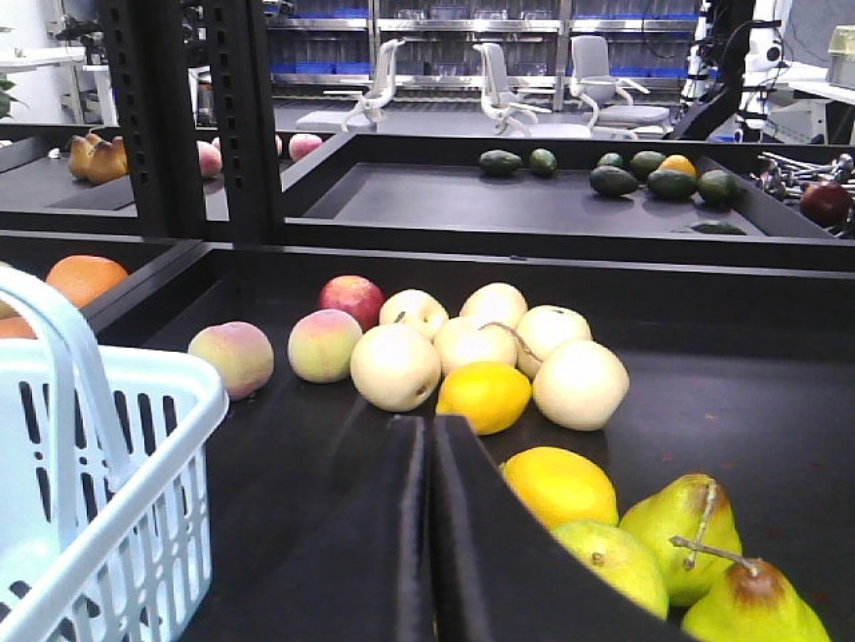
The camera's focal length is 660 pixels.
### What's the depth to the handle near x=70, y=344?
0.272 meters.

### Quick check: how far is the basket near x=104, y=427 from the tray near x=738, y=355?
0.664 meters.

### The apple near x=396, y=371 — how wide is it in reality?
0.083 meters.

